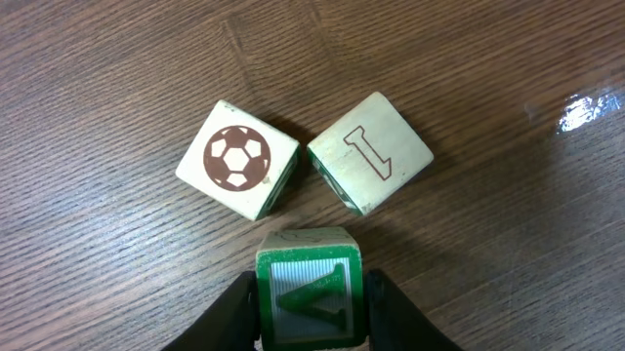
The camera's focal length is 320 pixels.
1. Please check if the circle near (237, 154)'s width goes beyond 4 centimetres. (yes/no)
no
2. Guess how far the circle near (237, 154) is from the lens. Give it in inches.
about 4.0 inches
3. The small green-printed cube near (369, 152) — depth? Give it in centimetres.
about 10.2 centimetres
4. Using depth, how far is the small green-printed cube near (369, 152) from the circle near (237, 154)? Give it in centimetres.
about 4.2 centimetres
